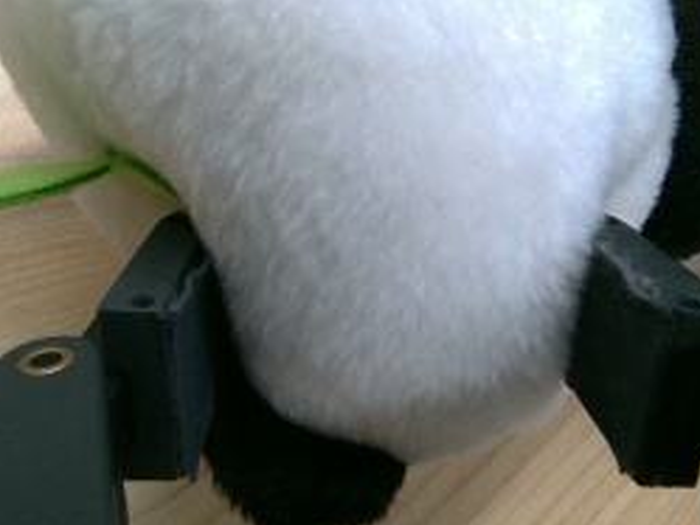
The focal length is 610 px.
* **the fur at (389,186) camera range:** 3.0 in.
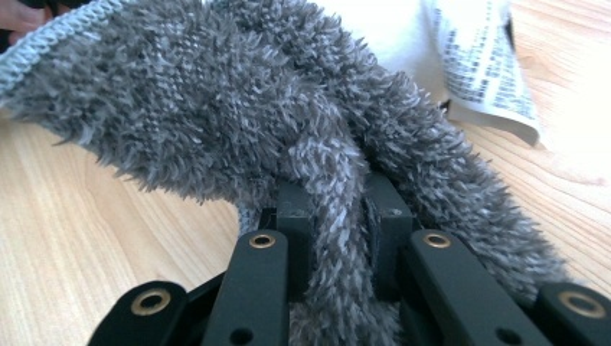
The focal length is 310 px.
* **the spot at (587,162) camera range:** 7.1 in.
